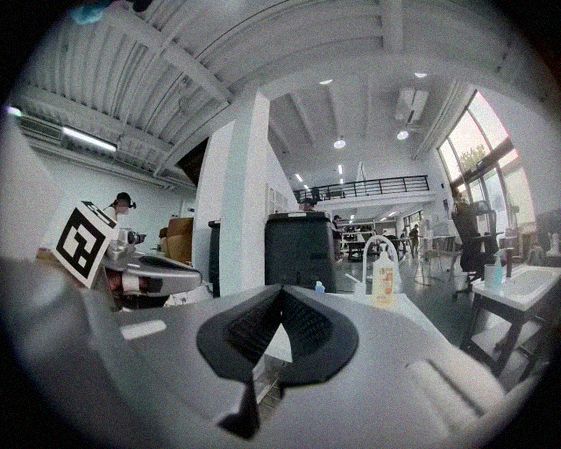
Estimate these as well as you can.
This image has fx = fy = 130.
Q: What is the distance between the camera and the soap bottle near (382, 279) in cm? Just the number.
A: 50
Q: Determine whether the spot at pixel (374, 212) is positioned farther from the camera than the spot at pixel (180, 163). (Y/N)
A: Y
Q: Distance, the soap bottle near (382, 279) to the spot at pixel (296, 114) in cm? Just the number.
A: 548
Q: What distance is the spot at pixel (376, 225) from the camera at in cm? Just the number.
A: 504
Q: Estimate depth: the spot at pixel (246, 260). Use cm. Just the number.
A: 77
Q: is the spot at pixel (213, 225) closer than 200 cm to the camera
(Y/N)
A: Y
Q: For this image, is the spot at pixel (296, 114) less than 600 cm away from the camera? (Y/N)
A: Y
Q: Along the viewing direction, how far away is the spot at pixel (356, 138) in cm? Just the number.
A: 466
